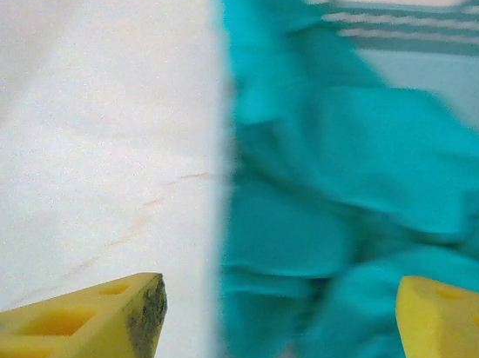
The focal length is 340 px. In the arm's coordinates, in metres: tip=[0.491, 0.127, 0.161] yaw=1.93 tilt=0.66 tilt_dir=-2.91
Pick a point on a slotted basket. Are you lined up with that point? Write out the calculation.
Slotted basket: pixel (418, 12)
Going straight down, the gripper lands at: (260, 255)
Offset right in the picture ≈ 0.111 m
Offset up in the picture ≈ 0.173 m
Picture right, in the arm's axes = (cos(yaw), sin(yaw)) = (cos(1.93), sin(1.93)) = (-0.352, 0.936)
Picture up, in the arm's axes = (-sin(yaw), cos(yaw)) = (-0.936, -0.352)
Move = offset right × picture right + offset up × picture up = 0.111 × (-0.352, 0.936) + 0.173 × (-0.936, -0.352) = (-0.201, 0.043) m
Target = tip + move = (0.491, 0.127) + (-0.201, 0.043) = (0.290, 0.170) m
Length of the move = √((-0.201)² + 0.043²) = 0.206 m
Lined up (within 0.02 m)? 0.206 ≥ 0.02, so no
